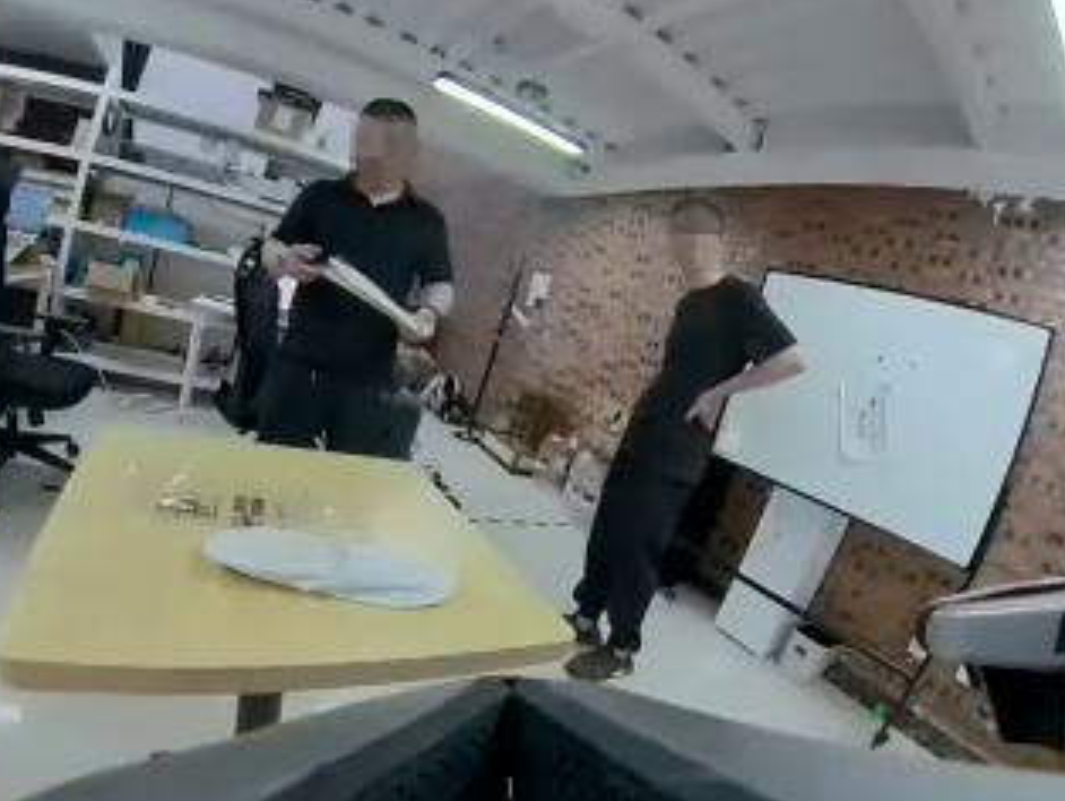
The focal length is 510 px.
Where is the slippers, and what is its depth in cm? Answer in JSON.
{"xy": [327, 571], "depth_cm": 58.7}
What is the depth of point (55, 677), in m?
0.32
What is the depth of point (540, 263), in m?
4.74
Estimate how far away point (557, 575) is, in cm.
249.7
